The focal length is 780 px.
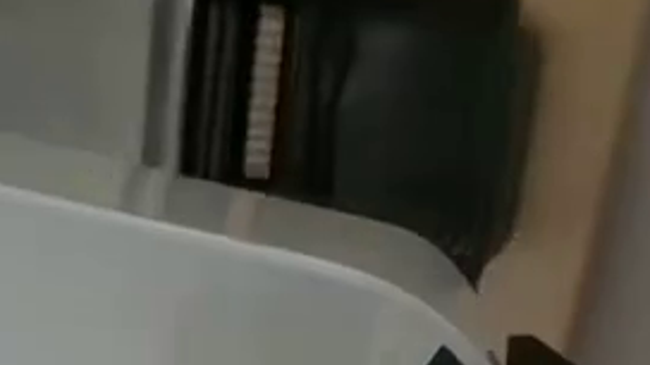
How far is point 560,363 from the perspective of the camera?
0.297 ft

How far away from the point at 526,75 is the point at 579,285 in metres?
0.097

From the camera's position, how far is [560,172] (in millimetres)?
334

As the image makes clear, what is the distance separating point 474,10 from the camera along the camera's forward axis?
33.9cm

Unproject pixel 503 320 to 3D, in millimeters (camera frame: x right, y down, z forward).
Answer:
(84, 65, 352)

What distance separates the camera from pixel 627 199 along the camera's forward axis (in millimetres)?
358

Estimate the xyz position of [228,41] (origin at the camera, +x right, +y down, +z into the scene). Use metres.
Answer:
(-0.045, -0.067, 0.388)

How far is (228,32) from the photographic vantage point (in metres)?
0.388

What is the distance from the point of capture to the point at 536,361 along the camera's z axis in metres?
0.092

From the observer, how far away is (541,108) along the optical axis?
0.337 meters

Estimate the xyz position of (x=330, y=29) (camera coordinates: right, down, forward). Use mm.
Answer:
(4, -72, 378)

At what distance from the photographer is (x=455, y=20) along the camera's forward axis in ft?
1.127

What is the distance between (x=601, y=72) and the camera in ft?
1.052
